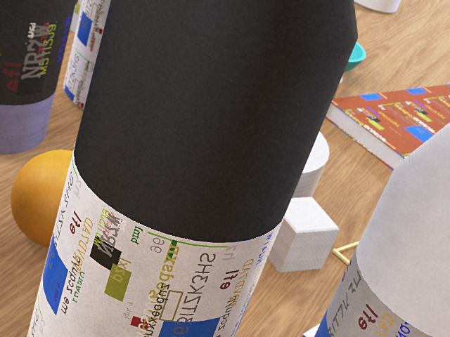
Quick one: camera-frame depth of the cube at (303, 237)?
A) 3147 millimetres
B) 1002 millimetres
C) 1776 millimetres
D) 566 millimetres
D

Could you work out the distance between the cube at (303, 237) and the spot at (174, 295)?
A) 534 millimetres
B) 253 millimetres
B

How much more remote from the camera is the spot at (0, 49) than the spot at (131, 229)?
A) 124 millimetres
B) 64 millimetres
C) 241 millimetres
C

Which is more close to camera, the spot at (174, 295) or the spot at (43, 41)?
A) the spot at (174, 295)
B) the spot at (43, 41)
A

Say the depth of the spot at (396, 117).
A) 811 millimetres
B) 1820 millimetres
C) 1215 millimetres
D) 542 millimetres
A

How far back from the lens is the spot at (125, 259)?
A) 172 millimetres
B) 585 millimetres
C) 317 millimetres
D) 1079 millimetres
C

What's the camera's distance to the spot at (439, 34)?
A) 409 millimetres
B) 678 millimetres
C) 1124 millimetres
C

